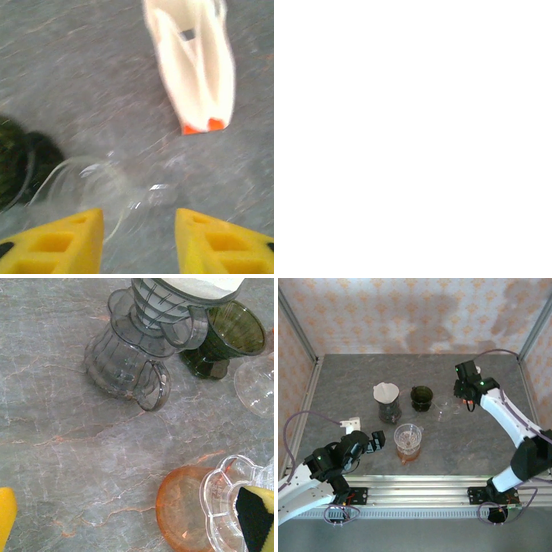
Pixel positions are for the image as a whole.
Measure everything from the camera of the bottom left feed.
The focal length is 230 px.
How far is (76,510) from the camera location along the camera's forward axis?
0.235 m

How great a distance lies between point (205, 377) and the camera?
1.255 ft

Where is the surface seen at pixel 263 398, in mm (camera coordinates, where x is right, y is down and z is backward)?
(208, -27, -383)

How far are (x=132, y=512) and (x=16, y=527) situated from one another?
0.122m

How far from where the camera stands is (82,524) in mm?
232

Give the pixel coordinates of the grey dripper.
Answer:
[165, 306]

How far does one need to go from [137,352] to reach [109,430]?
105 mm

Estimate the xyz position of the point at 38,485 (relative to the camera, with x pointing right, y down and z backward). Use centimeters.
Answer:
(-10.4, 7.5, -23.0)

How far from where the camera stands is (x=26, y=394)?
0.262 metres

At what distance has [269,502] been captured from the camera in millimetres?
77

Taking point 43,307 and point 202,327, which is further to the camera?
point 43,307

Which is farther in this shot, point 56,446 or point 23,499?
point 56,446

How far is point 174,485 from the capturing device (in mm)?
285

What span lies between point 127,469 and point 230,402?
219 millimetres

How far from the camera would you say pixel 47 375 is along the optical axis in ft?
0.923

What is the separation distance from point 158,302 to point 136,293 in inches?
1.00

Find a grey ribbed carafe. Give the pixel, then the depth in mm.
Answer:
[119,363], 253 mm

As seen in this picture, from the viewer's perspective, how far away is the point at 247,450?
358 mm

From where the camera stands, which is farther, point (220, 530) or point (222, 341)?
point (222, 341)
